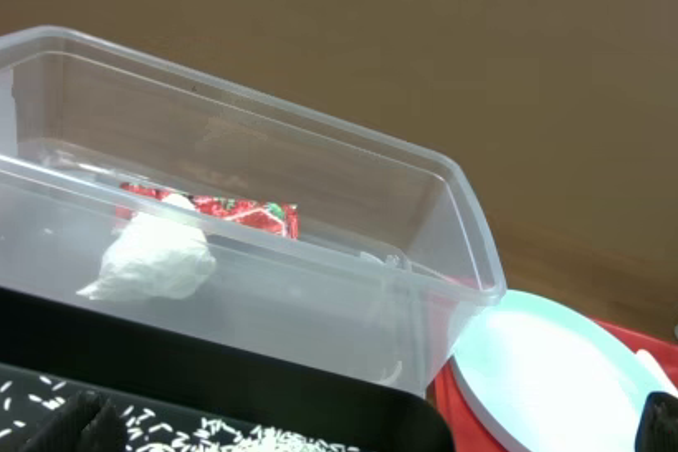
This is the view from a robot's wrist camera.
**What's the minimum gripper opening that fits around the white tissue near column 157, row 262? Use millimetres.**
53

